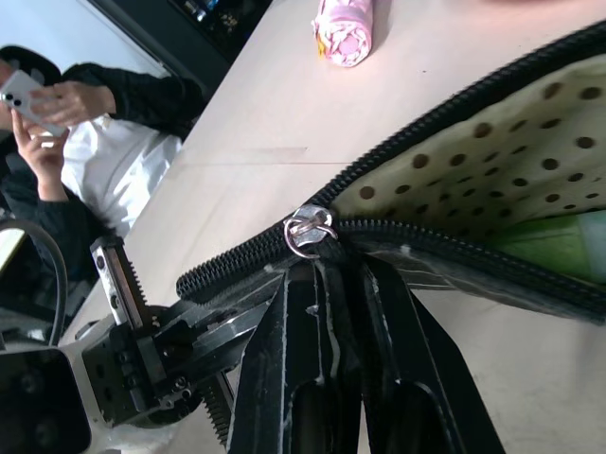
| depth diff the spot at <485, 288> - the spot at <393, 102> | -9 inches. |
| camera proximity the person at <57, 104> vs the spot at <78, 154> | The person at <57, 104>. |
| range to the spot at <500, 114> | 3 inches. |
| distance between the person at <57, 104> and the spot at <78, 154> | 9 inches. |
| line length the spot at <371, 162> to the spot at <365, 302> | 1 inch. |
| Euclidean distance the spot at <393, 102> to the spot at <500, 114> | 10 inches. |
